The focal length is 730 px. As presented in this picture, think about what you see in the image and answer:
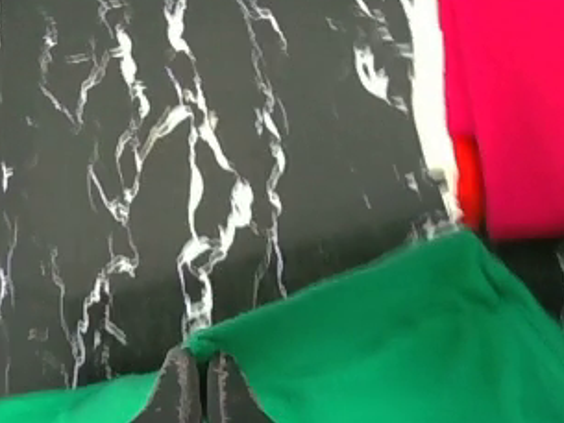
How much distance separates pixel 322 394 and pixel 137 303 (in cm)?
12.2

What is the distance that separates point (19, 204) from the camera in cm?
42.2

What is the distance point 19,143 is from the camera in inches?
16.99

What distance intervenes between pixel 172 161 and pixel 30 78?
120 mm

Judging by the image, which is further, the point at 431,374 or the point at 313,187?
the point at 313,187

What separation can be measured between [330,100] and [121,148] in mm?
121

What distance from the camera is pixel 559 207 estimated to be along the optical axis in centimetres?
29.4

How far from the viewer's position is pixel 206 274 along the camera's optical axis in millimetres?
369

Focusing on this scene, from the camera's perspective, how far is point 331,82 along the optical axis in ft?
1.20

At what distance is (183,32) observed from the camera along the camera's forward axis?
40.5cm

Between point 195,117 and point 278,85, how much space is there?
48 millimetres

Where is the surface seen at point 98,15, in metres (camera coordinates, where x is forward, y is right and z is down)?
(0.429, -0.108, -0.115)

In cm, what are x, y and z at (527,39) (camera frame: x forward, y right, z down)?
(30.4, 9.7, -6.8)

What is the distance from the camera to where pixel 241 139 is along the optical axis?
0.38m

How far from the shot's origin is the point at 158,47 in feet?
1.34

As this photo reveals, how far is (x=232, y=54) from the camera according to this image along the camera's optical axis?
0.39m

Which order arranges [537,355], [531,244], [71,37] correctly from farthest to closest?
[71,37] → [531,244] → [537,355]

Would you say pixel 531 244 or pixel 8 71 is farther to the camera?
pixel 8 71

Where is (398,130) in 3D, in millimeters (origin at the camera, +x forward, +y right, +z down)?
(350, 54, -37)

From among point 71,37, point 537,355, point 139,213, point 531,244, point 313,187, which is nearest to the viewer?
point 537,355

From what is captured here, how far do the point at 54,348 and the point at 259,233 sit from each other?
0.14 meters

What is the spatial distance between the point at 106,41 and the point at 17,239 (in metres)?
0.13
